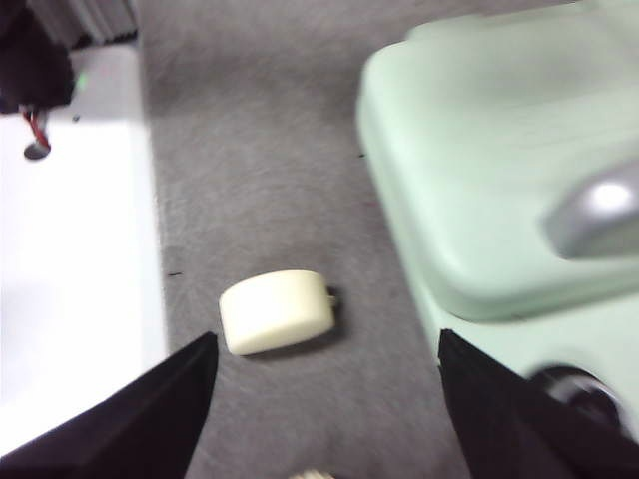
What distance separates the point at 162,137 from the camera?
0.347m

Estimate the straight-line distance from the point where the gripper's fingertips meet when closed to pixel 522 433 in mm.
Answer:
56

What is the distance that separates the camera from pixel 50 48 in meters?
0.339

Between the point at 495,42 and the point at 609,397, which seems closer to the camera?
the point at 609,397

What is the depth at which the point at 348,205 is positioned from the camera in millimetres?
318

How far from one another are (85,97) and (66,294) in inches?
6.73

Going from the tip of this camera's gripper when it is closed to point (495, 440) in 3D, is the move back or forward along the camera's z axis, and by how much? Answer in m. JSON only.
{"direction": "back", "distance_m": 0.034}

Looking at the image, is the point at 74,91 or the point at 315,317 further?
the point at 74,91

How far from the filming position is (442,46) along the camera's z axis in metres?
0.265

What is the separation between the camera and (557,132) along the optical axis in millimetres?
231

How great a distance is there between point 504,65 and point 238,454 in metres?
0.263

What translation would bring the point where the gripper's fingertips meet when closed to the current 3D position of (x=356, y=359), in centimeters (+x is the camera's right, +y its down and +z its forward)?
(1.7, 4.4, 14.7)

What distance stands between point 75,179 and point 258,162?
13.3 centimetres

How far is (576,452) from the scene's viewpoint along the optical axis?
0.225 feet

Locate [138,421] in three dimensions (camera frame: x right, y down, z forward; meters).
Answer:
(-0.034, 0.033, 0.080)

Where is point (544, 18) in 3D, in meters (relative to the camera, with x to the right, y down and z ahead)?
(0.133, -0.135, 0.278)

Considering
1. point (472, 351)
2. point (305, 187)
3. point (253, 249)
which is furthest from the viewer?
point (305, 187)

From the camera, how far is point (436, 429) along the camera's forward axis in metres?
0.252

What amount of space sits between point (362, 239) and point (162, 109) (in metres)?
0.195

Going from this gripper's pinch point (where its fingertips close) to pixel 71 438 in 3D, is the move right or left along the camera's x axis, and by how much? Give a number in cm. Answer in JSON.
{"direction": "left", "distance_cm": 4.2}

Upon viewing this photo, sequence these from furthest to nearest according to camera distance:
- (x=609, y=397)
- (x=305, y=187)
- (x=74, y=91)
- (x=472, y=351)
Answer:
(x=74, y=91) > (x=305, y=187) > (x=609, y=397) > (x=472, y=351)

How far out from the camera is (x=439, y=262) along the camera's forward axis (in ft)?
0.682

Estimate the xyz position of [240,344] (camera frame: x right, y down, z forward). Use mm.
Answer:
(-48, 59, 249)

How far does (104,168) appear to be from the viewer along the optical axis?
33.4cm

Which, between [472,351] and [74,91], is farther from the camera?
[74,91]

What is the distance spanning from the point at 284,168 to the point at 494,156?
0.158 meters

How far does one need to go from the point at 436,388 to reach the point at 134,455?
0.212m
